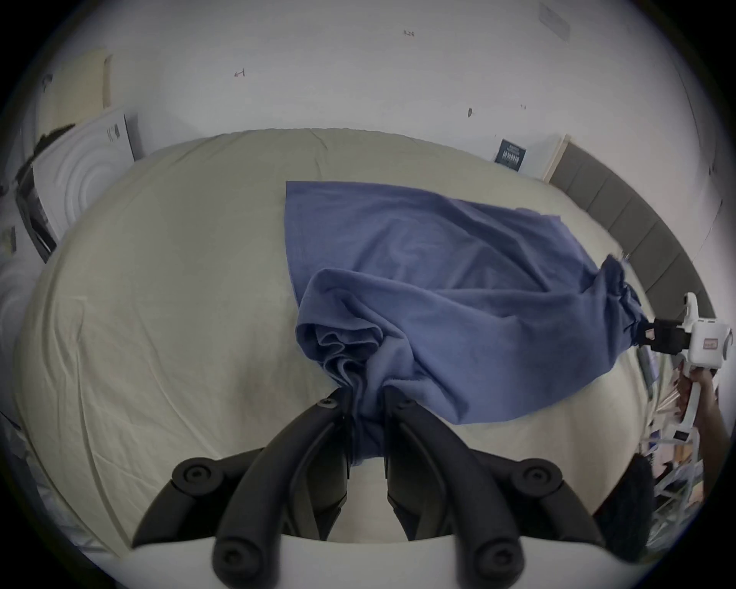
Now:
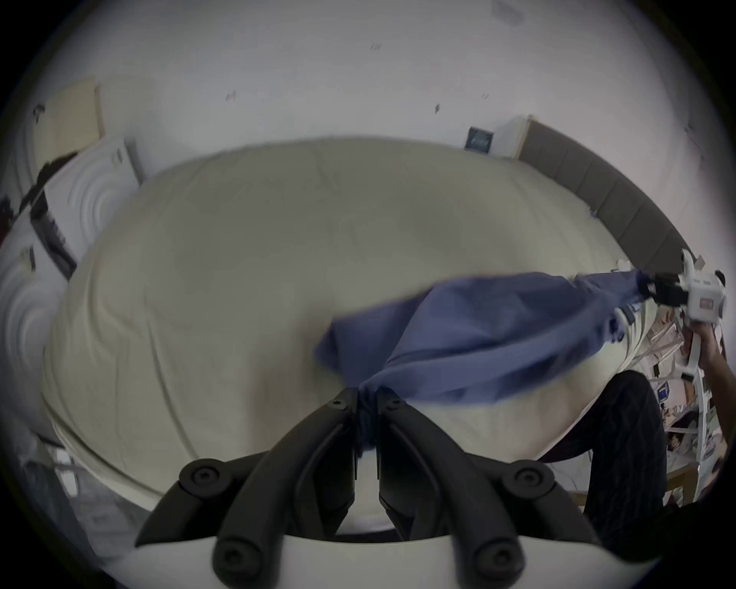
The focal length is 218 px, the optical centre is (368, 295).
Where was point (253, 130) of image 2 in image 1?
[257, 115]
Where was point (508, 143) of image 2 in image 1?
[540, 163]
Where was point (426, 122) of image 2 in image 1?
[455, 127]
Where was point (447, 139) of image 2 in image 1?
[475, 149]
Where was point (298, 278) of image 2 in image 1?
[229, 361]
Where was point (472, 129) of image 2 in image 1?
[504, 142]
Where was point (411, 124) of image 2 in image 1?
[437, 127]
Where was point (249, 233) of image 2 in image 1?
[189, 257]
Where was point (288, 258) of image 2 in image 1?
[223, 317]
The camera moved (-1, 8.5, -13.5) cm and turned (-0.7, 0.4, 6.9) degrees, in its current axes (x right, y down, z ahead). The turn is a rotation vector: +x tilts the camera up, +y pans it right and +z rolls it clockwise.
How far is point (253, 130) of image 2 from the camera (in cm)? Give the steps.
Match in image 1: (257, 115)
Lens distortion: too large to triangulate
Depth by eye ≈ 73.8 cm
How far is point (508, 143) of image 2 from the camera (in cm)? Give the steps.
Match in image 1: (540, 163)
Lens distortion: too large to triangulate
Depth by eye ≈ 95.0 cm
